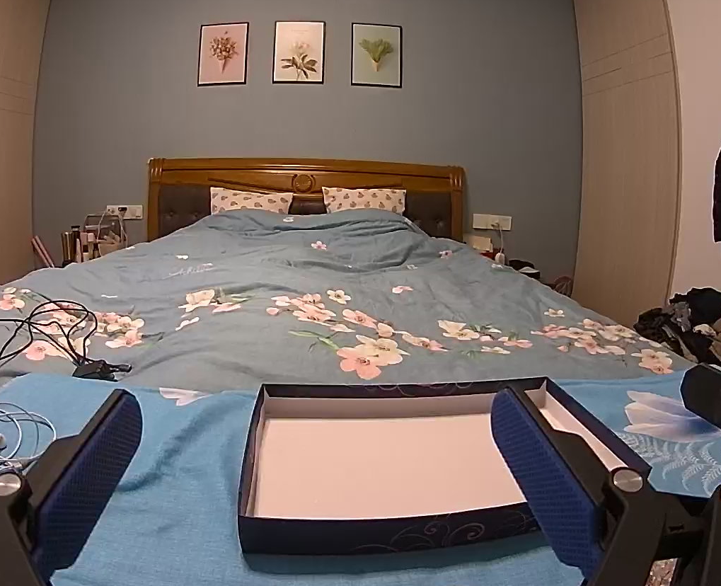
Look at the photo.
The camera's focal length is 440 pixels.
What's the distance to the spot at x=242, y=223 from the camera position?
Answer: Roughly 6.6 ft.
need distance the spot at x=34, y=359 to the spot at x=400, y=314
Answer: That's roughly 2.6 ft.
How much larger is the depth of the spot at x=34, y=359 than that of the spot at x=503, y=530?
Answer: Estimated 1.2 ft.
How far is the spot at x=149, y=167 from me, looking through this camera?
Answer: Somewhere near 7.3 ft.
